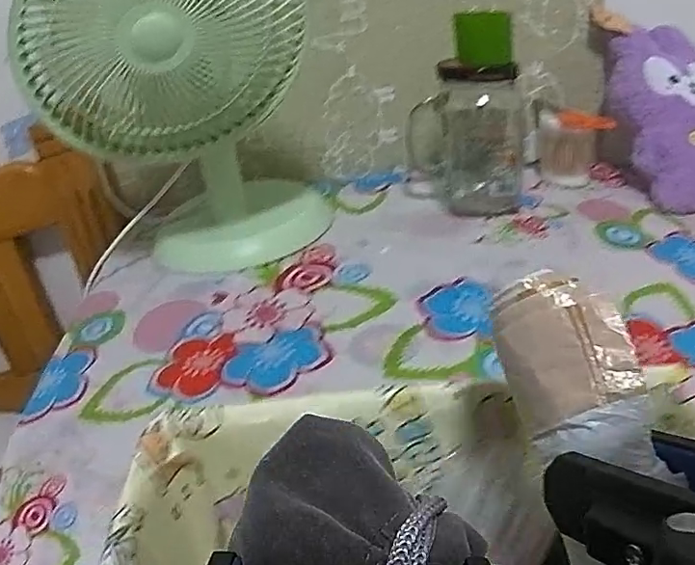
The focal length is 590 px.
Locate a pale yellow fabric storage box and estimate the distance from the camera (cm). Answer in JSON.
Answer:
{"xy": [185, 475], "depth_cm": 19.3}

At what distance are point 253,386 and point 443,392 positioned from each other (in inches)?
7.64

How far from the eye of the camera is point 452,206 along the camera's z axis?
53.6 centimetres

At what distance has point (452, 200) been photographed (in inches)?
20.98

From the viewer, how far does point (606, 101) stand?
1.923 ft

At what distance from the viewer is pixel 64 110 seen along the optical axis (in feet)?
1.27

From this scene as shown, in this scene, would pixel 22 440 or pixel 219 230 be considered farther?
pixel 219 230

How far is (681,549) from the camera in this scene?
0.236 ft

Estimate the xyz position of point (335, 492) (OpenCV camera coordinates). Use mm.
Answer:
(-2, 41, 112)

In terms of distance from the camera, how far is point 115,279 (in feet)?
1.70

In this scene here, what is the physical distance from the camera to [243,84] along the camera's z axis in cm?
40.3

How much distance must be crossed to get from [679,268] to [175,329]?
400mm

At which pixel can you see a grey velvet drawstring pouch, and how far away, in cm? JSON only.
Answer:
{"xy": [330, 543], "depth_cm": 10.4}

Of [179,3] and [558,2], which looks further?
[558,2]

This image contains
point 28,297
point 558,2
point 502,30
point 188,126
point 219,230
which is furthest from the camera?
point 28,297

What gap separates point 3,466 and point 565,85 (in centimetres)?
64.2

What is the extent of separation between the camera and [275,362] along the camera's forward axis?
37.9 cm

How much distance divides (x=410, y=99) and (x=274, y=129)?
0.484 ft

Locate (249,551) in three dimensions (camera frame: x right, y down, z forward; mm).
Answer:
(-19, 51, 104)
